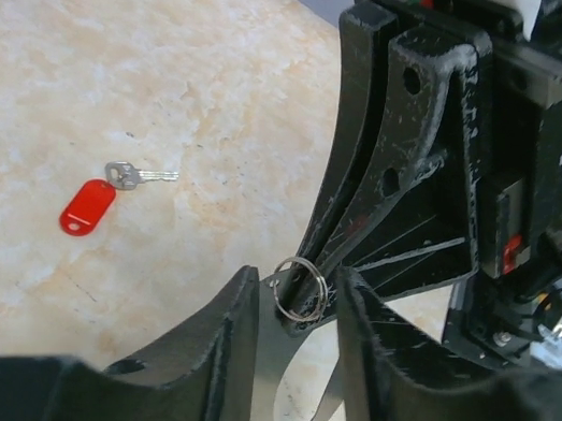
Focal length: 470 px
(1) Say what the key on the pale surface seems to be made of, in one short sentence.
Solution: The key seems to be made of silvery metal.
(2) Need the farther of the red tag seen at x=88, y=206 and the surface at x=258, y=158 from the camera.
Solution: the surface at x=258, y=158
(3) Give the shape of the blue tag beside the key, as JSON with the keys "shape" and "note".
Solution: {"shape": "elongated with rounded ends", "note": "The tag beside the key is red, not blue."}
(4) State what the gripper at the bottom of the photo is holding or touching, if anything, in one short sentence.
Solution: The gripper seems to be holding a small silvery ring between its dark fingertips.
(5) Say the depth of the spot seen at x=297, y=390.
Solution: 30.2 centimeters
